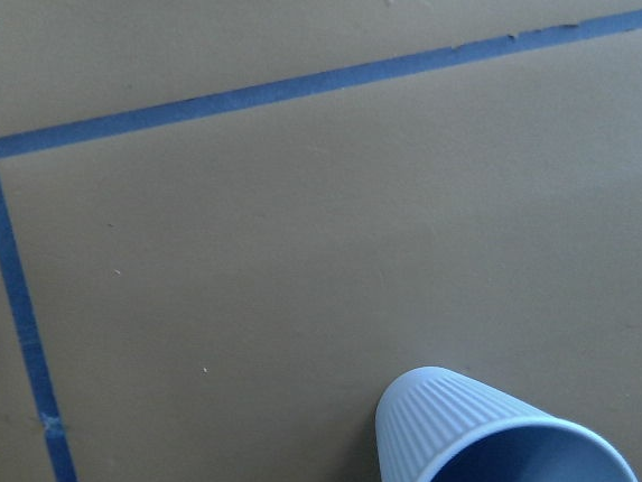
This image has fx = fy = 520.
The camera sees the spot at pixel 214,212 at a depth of 25.7 centimeters.
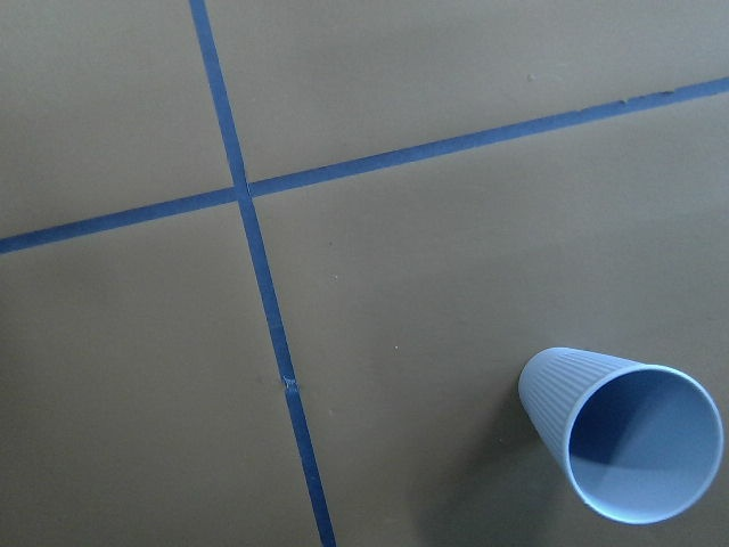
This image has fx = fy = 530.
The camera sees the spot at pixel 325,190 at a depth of 35.6 centimeters.
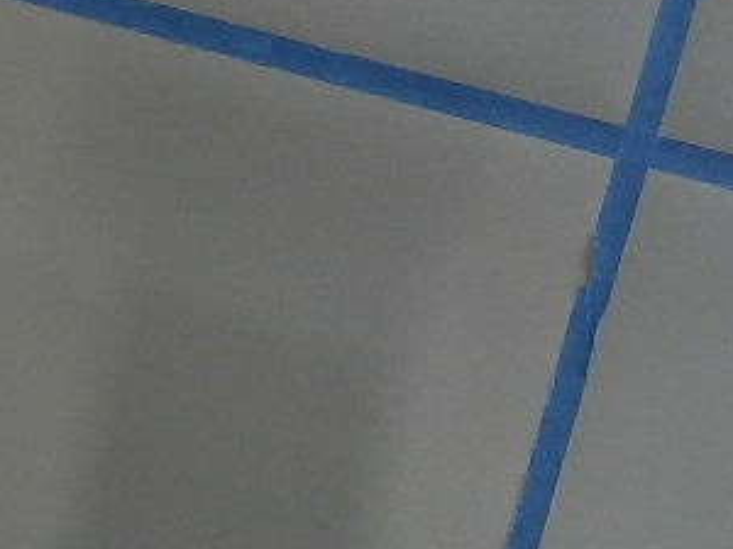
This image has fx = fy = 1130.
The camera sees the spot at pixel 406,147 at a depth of 35.0 centimeters.
